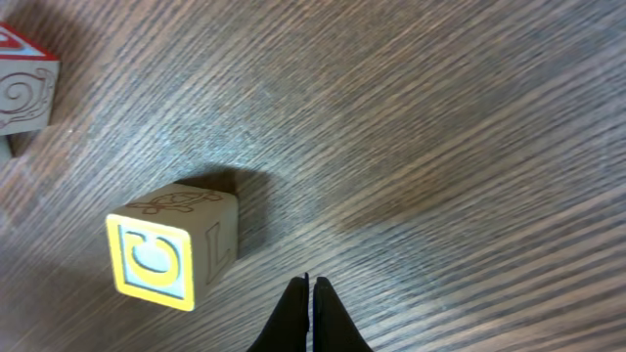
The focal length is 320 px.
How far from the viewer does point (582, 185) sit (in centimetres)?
8.7

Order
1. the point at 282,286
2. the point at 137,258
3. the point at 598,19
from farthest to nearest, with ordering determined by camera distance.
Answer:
the point at 282,286, the point at 137,258, the point at 598,19

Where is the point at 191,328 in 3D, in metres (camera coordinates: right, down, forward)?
(-0.054, 0.070, 0.144)

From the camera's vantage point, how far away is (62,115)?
126 mm

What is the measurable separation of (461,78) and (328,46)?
3.8 centimetres

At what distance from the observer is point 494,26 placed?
8.1 centimetres

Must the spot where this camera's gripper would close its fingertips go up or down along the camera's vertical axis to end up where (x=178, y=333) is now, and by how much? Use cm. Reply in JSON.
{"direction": "down", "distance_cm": 4.0}

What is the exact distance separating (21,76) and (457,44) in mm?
141

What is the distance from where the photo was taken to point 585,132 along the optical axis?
0.083 meters

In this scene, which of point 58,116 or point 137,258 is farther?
point 58,116

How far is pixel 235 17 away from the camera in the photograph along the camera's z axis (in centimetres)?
9.7

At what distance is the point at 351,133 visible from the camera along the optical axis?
99 millimetres

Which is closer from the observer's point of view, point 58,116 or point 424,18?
point 424,18

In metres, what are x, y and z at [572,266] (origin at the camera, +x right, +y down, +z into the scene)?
(0.079, 0.027, 0.094)

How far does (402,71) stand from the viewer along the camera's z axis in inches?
3.54

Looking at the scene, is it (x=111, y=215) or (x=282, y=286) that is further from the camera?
(x=282, y=286)

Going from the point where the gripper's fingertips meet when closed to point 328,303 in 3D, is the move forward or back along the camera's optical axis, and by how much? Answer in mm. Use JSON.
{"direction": "back", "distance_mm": 21}

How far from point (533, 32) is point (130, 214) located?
122mm

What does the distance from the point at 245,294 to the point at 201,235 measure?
0.047 meters

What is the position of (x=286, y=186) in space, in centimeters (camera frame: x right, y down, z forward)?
(-0.8, 0.4, 11.0)

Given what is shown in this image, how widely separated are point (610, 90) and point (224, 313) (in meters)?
0.150

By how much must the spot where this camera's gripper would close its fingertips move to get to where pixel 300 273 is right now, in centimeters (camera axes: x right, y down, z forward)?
(-0.3, 0.2, 2.5)

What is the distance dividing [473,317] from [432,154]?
0.059m

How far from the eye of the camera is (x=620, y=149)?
3.23 inches

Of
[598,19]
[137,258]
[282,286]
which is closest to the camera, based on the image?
[598,19]

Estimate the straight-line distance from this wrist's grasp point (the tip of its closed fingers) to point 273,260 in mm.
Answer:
30

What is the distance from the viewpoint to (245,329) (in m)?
0.136
